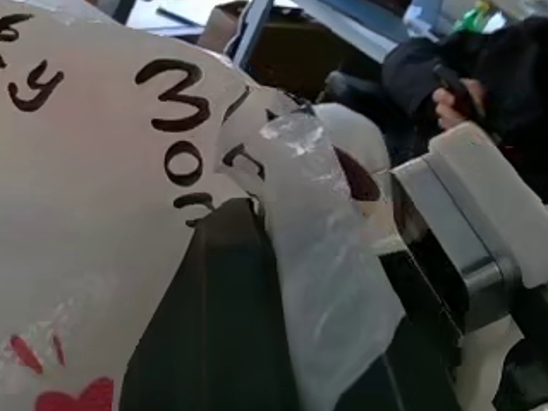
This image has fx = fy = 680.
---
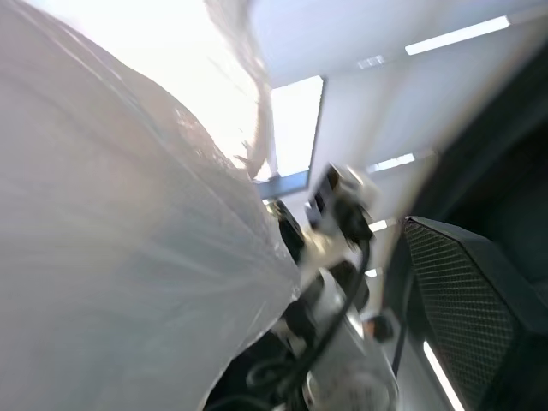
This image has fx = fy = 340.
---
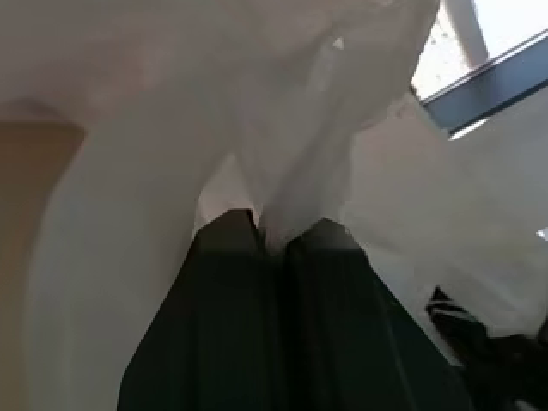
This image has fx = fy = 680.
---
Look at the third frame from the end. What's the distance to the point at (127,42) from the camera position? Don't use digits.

One hundred fourteen millimetres

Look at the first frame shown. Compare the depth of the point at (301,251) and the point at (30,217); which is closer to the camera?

The point at (301,251)

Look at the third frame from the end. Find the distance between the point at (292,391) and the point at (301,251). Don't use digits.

Eighteen millimetres

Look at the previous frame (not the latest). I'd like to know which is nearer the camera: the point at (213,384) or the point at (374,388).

The point at (213,384)

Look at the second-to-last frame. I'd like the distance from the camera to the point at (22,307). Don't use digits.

One hundred fifteen millimetres

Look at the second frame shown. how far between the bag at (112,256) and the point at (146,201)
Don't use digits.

Twenty-five millimetres

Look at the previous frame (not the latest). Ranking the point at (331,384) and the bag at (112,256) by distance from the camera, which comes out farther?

The point at (331,384)

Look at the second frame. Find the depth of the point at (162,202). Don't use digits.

One hundred thirty-seven millimetres

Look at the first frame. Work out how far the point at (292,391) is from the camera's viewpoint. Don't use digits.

Sixty-five millimetres

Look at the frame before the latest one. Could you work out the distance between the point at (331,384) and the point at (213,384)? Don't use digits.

One hundred fifty-eight millimetres

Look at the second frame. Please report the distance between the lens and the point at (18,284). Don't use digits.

One hundred seventeen millimetres

